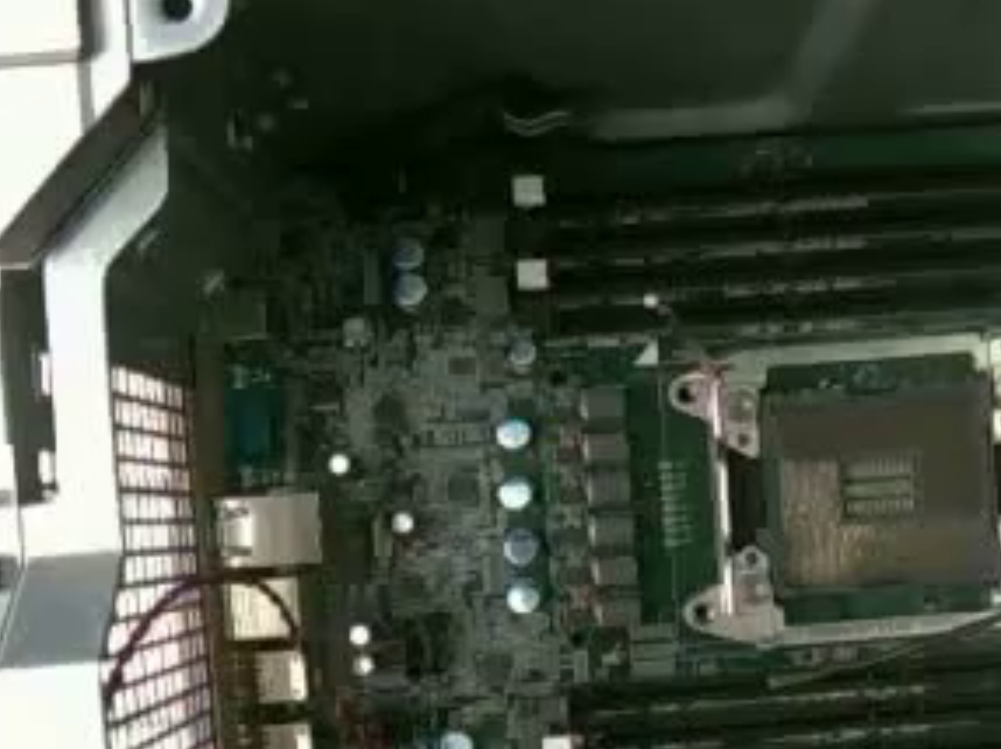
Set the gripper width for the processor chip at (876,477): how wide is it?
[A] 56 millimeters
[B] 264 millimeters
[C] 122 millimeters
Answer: A
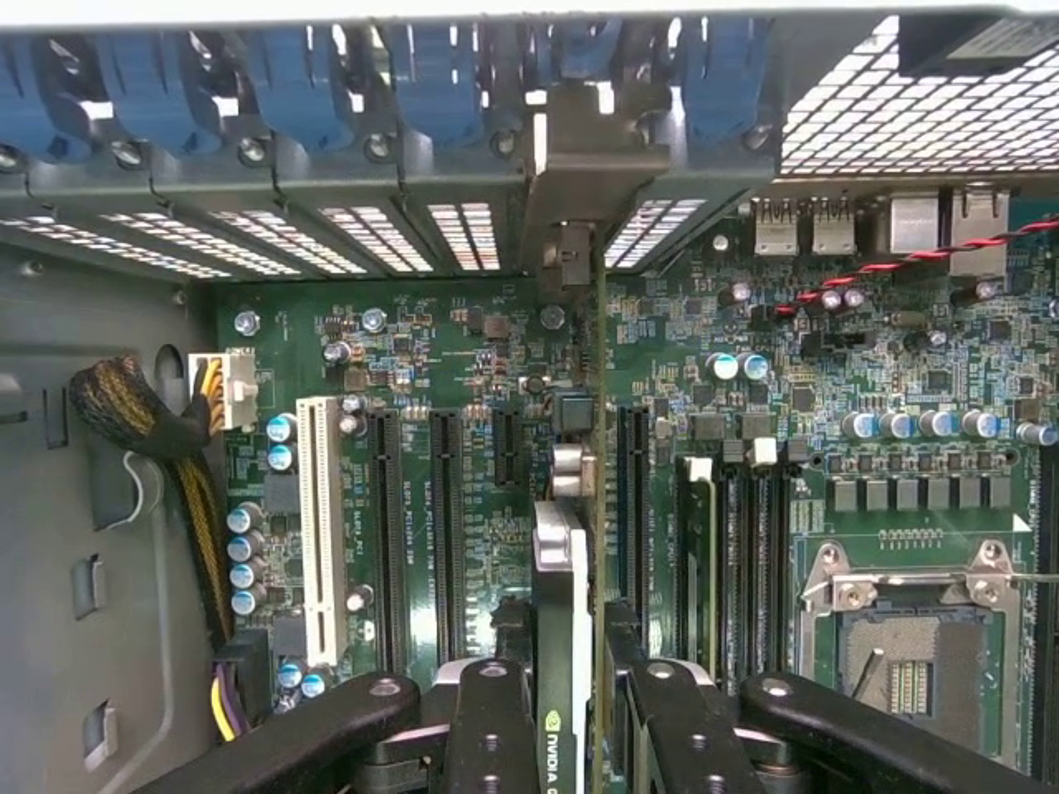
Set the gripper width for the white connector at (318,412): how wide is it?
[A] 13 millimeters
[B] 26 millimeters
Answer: A
